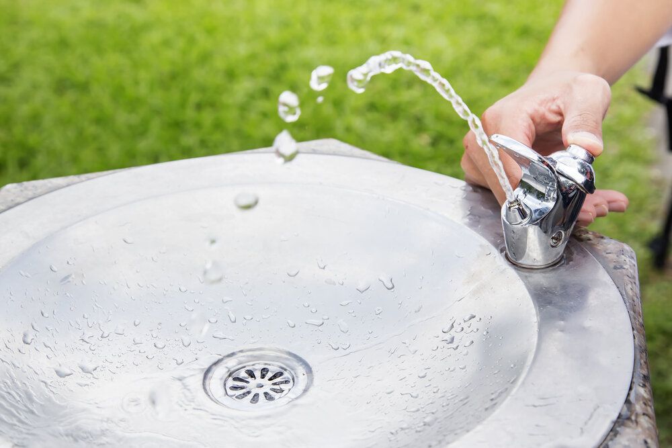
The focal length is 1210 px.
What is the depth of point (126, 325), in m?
0.831
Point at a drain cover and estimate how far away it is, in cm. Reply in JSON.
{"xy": [257, 378], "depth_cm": 81.0}
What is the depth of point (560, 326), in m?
0.745
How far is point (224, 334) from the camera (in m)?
0.841
